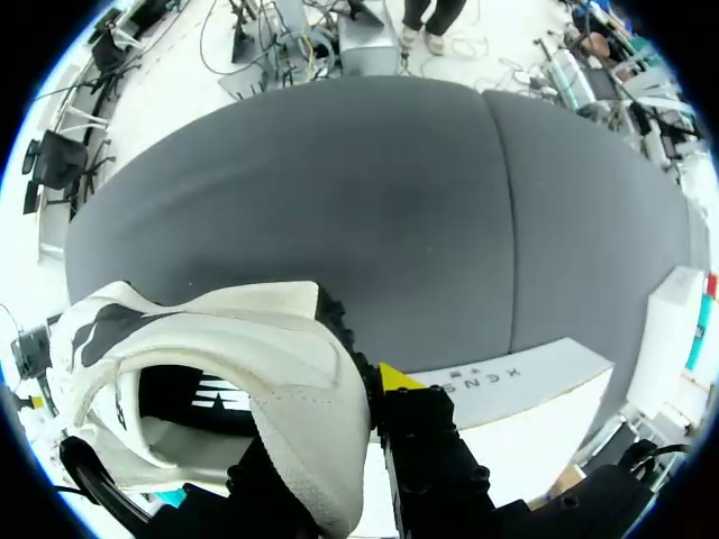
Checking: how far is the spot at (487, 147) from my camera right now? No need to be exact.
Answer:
~0.22 metres
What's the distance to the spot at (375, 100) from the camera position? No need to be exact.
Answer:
~0.22 metres
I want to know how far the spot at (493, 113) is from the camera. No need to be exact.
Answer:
~0.21 metres
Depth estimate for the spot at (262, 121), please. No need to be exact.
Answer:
~0.23 metres
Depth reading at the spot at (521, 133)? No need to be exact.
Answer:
~0.21 metres
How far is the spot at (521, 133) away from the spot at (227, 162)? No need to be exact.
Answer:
~0.38 metres
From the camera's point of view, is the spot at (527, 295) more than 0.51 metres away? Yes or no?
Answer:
no
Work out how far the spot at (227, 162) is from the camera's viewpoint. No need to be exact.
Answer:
~0.24 metres
